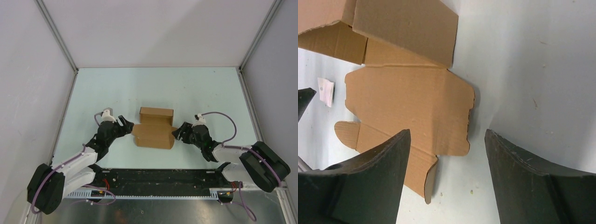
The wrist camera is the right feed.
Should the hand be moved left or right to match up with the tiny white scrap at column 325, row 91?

The lateral correction needed for the tiny white scrap at column 325, row 91 is to the left.

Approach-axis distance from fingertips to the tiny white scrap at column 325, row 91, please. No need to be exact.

In the pointing direction, the distance still to close between the jaws and the tiny white scrap at column 325, row 91 is 21 centimeters.

